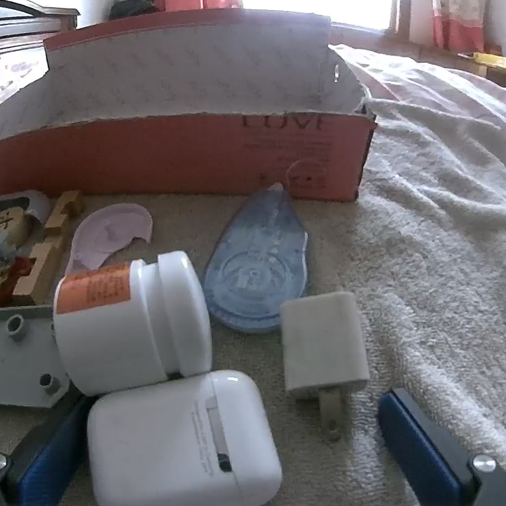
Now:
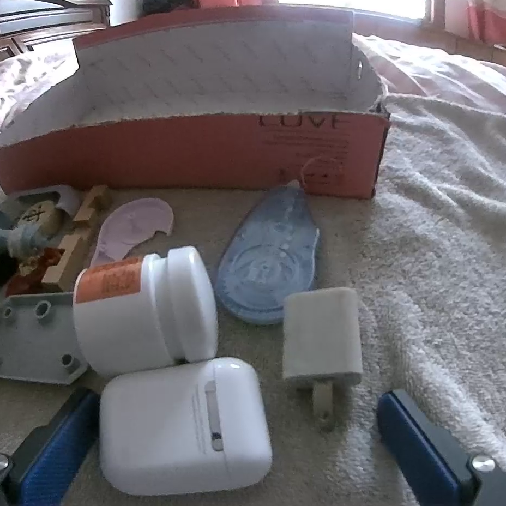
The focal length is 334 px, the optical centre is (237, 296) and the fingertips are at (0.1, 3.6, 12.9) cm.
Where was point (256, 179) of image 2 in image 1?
[236, 183]
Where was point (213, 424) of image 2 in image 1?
[218, 443]
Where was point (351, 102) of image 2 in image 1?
[328, 105]
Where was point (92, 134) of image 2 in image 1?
[64, 136]
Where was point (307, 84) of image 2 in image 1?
[282, 88]
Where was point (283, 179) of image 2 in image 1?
[264, 182]
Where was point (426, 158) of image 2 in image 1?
[403, 161]
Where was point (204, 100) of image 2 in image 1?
[178, 105]
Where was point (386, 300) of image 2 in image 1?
[377, 302]
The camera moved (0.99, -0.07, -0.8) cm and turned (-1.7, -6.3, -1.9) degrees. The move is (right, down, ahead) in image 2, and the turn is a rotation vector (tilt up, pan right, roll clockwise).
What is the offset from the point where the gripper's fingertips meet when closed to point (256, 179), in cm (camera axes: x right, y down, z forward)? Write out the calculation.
Same point in image 1: (236, 183)
Lens distortion: small
With the camera's turn undone = (236, 183) rotated by (1.7, 6.3, 1.9) degrees = (277, 172)
Parallax in x = 277 - 256 = 21 px
Pixels from centre = 277 - 237 = 40 px
Depth = (focal length * move right - pixels from centre * move ahead) / parallax = (334 * 0.99 - 40 * (-0.8)) / 21 = (330.66 - (-32)) / 21 = 362.66 / 21 = 17.3 cm
Right of the camera ~ 1.0 cm
Down from the camera ~ -6.4 cm
Offset = (right, down, depth) - fingertips = (1.0, -6.4, 17.3) - (0.1, 3.6, 12.9) = (0.9, -10.0, 4.4) cm
If I closed now, would that point be between the fingertips? no
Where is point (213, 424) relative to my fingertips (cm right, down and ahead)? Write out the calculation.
Same point in image 1: (218, 443)
Lens distortion: large, but it mostly cancels out here
With the camera's turn undone = (218, 443) rotated by (1.7, 6.3, 1.9) degrees = (250, 431)
Parallax in x = 250 - 213 = 37 px
Pixels from centre = 250 - 237 = 13 px
Depth = (focal length * move right - pixels from centre * move ahead) / parallax = (334 * 0.99 - 13 * (-0.8)) / 37 = (330.66 - (-10.4)) / 37 = 341.06 / 37 = 9.2 cm
Right of the camera ~ -0.7 cm
Down from the camera ~ 3.7 cm
Offset = (right, down, depth) - fingertips = (-0.7, 3.7, 9.2) - (0.1, 3.6, 12.9) = (-0.8, 0.1, -3.7) cm
If I closed now, would that point be between the fingertips? maybe
